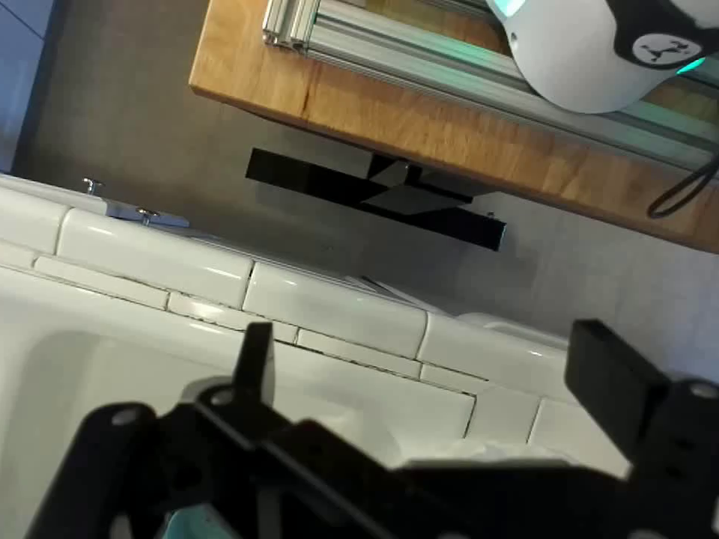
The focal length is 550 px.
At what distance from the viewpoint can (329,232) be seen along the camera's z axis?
137.8 centimetres

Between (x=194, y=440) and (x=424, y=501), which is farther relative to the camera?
(x=194, y=440)

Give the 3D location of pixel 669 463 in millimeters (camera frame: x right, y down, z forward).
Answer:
(49, 31, 91)

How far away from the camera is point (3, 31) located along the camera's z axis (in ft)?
3.54

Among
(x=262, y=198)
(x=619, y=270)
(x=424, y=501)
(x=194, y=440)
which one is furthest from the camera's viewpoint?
(x=619, y=270)

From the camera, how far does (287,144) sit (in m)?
1.36

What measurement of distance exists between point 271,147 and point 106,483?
132.3 centimetres

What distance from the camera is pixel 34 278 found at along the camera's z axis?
442 mm

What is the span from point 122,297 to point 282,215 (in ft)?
3.03

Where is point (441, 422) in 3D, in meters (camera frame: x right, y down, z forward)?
(0.071, 0.134, 0.486)

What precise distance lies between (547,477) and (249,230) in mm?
1303

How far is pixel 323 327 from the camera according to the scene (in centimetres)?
46.8

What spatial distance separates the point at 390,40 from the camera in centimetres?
54.3

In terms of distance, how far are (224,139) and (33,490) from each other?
0.96 m

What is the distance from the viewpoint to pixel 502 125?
58.9 centimetres

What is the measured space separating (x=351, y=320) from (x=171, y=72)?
1102 millimetres

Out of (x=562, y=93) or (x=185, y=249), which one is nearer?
(x=185, y=249)

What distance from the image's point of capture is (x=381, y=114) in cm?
57.4

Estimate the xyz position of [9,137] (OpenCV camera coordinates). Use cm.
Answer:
(-77.4, -29.3, 116.5)

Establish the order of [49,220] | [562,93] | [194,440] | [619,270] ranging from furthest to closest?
1. [619,270]
2. [562,93]
3. [49,220]
4. [194,440]

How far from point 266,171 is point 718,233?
95.7 centimetres

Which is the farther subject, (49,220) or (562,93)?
(562,93)

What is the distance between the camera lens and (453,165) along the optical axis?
59.0 centimetres
